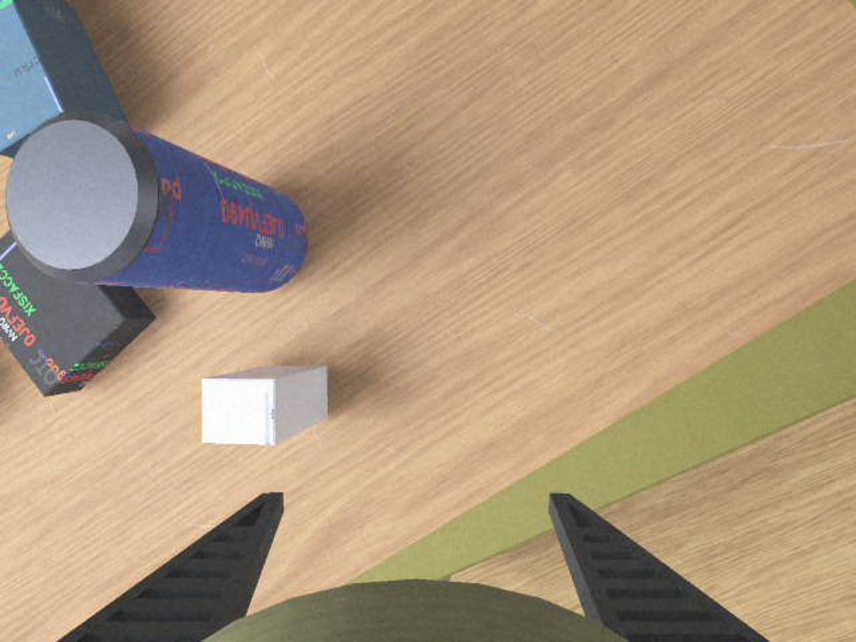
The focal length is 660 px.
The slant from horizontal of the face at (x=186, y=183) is 90 degrees.
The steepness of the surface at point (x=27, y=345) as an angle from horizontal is 0 degrees.
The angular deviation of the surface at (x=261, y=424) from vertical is 90 degrees.
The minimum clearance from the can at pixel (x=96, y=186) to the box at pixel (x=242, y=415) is 36 mm.
